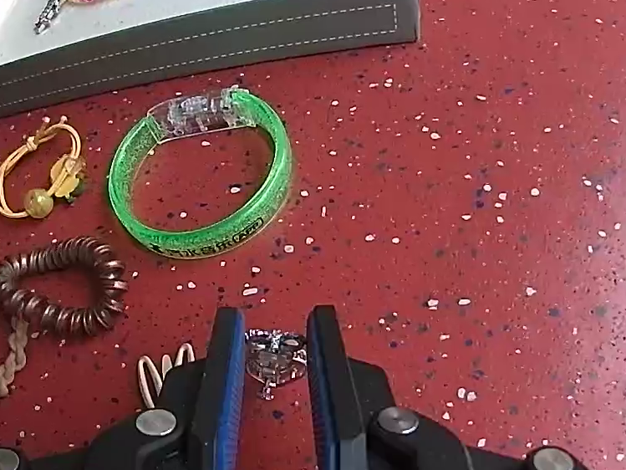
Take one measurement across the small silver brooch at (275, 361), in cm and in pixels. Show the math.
True size ≈ 1.5 cm
Endpoints: (275, 330), (275, 388)
Size in the image = 388 − 330 = 58 px
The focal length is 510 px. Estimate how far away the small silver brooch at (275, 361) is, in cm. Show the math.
Depth = focal length × true size ÷ size in the image = 510 × 1.5 ÷ 58 = 13.2 cm
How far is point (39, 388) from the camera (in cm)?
17.1
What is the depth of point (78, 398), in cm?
16.6
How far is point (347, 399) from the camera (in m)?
0.078
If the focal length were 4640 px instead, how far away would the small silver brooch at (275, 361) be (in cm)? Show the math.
Depth = focal length × true size ÷ size in the image = 4640 × 1.5 ÷ 58 = 120.0 cm
